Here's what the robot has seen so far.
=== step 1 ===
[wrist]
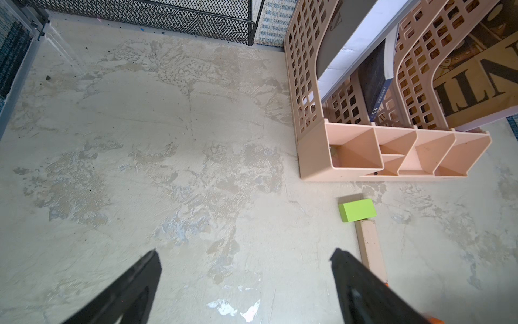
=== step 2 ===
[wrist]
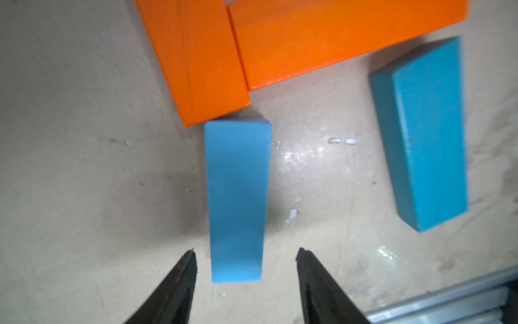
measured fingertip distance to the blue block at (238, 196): 0.038 m.
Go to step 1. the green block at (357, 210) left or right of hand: Right.
